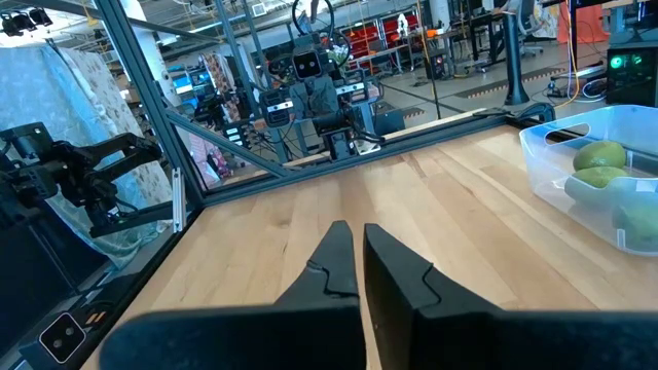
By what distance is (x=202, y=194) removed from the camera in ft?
2.617

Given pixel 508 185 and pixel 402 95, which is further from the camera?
pixel 402 95

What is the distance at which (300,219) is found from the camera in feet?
1.894

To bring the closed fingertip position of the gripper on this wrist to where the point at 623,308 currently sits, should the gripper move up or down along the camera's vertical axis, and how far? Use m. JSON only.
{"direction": "down", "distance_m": 0.082}

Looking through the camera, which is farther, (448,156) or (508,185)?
(448,156)

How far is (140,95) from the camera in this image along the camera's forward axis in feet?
2.303

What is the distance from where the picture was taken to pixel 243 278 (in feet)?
1.502

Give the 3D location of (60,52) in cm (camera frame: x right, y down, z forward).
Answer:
(-234.8, -115.9, 287.6)

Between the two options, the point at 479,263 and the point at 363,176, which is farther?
the point at 363,176

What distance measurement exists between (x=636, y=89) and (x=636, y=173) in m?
3.133

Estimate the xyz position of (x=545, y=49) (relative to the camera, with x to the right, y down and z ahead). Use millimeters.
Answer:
(3335, -2101, 5096)

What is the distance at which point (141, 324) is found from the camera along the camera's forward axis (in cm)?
3.4

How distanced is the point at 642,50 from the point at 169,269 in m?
3.465

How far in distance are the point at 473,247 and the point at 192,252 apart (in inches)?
17.85

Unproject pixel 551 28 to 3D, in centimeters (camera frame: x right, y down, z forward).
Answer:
(351.9, -249.8, 522.6)

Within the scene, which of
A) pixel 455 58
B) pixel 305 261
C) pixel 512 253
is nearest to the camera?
pixel 512 253

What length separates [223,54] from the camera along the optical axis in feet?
13.801

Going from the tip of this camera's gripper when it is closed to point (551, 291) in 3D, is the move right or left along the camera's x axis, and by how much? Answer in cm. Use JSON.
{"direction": "right", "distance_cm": 19.3}

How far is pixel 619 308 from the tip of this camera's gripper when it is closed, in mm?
290

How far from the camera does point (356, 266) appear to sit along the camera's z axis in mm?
73

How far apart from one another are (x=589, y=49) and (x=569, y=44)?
1.614ft

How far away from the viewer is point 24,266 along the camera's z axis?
230.5 cm

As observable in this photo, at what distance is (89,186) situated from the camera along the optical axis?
797mm

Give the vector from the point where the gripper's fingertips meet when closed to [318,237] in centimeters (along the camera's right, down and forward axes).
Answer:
(-2.7, 6.0, 39.3)

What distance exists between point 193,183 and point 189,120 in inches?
5.73

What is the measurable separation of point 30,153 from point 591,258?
40.59 inches

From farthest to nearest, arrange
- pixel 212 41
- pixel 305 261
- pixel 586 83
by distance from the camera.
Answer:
pixel 212 41 > pixel 586 83 > pixel 305 261
